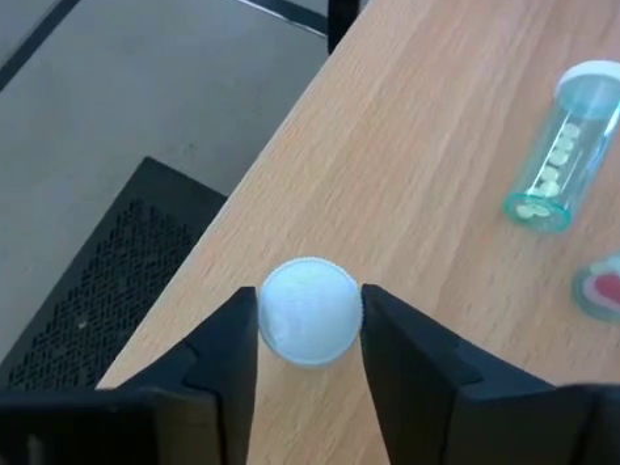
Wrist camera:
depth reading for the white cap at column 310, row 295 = 0.102 m
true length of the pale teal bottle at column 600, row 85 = 0.066 m
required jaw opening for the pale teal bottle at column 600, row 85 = 0.025 m
